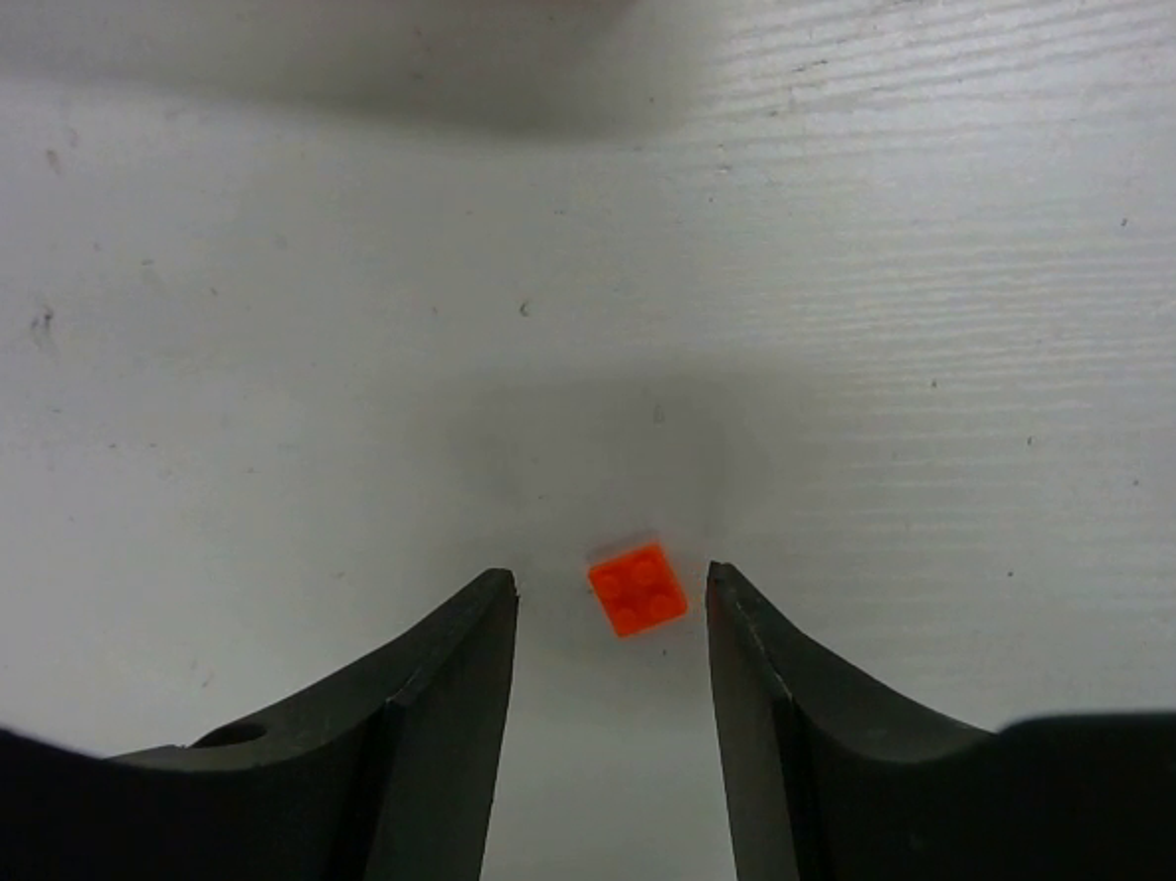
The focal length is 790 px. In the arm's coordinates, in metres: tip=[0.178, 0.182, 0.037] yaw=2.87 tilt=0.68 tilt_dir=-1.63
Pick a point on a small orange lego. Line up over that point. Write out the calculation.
Small orange lego: pixel (636, 585)
Where the gripper would land: (623, 560)
Offset right in the picture: about 0.003 m
Offset up in the picture: about -0.006 m
Picture right, in the arm's axes = (cos(yaw), sin(yaw)) = (cos(2.87), sin(2.87)) = (-0.963, 0.268)
Picture up, in the arm's axes = (-sin(yaw), cos(yaw)) = (-0.268, -0.963)
Move = offset right * picture right + offset up * picture up = 0.003 * (-0.963, 0.268) + (-0.006) * (-0.268, -0.963) = (-0.001, 0.007) m
Goal = tip + move = (0.178, 0.182) + (-0.001, 0.007) = (0.177, 0.189) m
Distance to move = sqrt((-0.001)^2 + 0.007^2) = 0.007 m
Lined up to begin with (within 0.02 m)? 0.007 < 0.02, so yes
